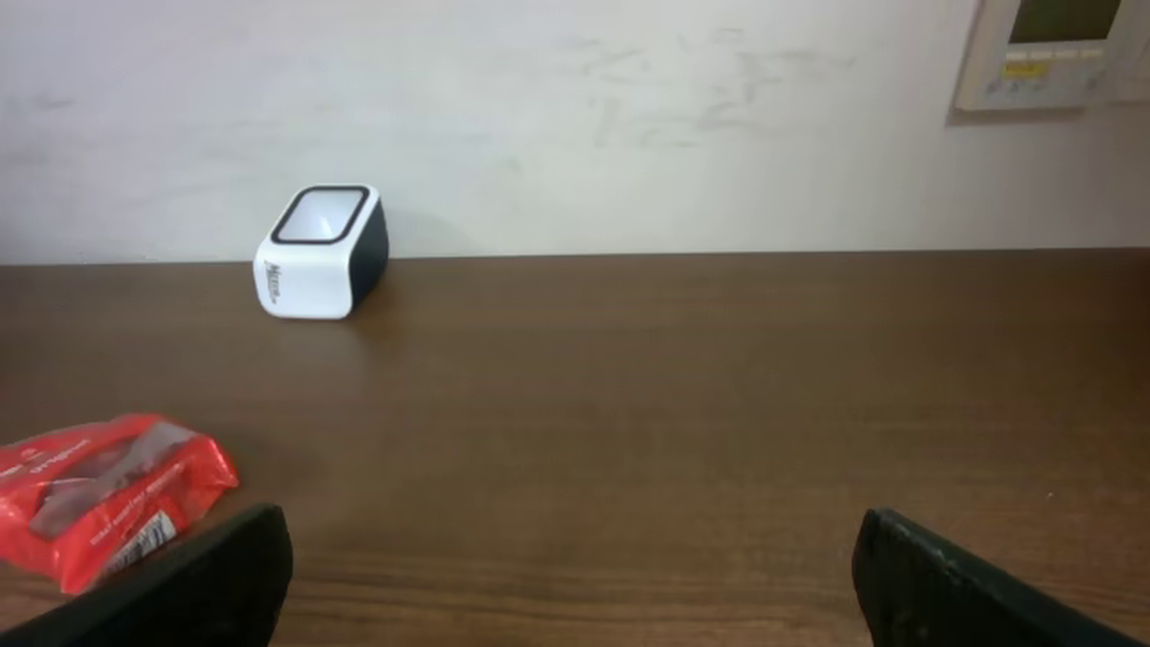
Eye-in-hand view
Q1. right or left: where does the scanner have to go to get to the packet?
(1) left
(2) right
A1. (1) left

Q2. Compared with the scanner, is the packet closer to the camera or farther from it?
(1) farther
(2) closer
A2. (2) closer

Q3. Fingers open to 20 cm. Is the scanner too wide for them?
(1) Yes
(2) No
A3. (2) No

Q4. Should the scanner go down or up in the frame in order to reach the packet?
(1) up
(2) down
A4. (2) down

